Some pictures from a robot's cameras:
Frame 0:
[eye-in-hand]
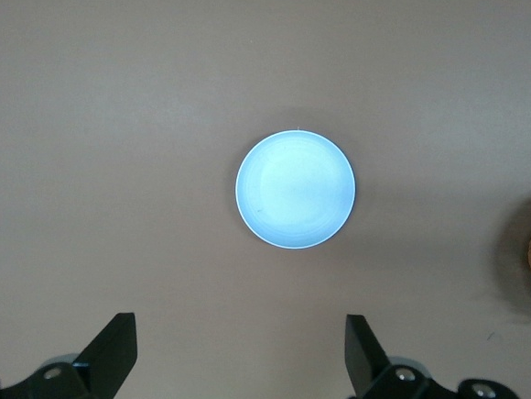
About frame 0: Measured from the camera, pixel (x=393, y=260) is 63.5 cm away.
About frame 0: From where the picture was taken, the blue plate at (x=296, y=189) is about 61.2 cm away.
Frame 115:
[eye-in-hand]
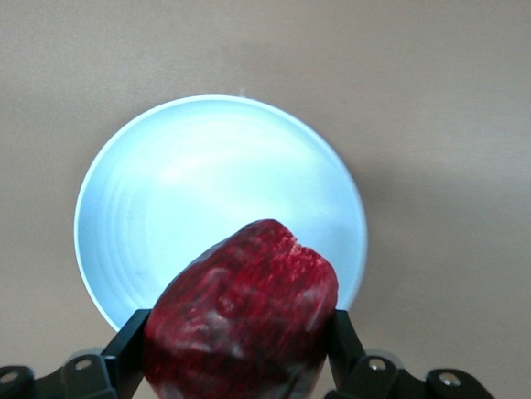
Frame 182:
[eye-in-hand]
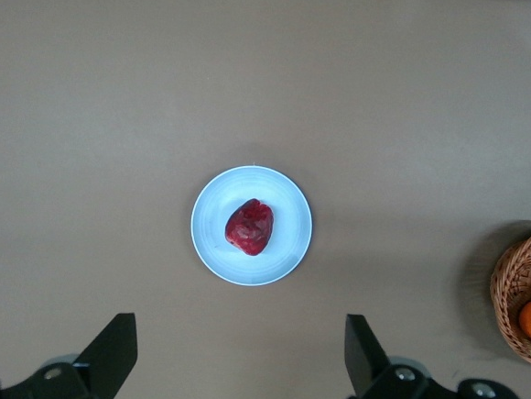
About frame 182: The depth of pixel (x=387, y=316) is 62.5 cm.
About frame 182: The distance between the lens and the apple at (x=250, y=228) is 49.5 cm.
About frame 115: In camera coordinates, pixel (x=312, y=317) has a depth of 12.3 cm.
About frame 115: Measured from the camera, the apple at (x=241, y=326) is 11.2 cm away.
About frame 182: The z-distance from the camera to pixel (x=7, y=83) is 58.9 cm.
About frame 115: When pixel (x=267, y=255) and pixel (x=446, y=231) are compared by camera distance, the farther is pixel (x=446, y=231).
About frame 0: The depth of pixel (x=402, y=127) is 60.1 cm.
